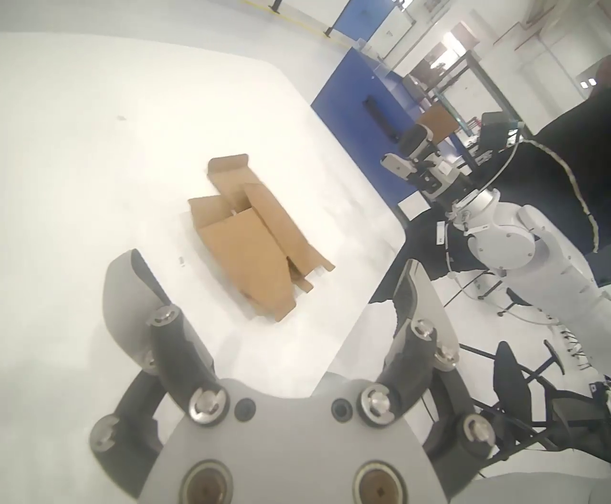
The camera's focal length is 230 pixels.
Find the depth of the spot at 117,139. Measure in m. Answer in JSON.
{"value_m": 0.26}

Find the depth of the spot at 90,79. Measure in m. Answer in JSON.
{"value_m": 0.27}

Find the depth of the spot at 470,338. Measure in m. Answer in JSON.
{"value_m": 1.90}

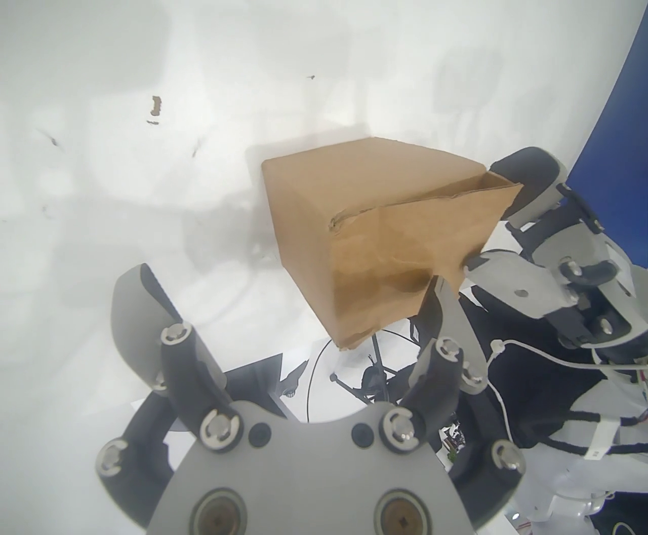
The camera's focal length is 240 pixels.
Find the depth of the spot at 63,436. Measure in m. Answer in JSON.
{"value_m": 0.18}

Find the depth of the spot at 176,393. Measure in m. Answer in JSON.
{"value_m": 0.06}

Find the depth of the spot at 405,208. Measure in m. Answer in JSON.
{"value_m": 0.09}

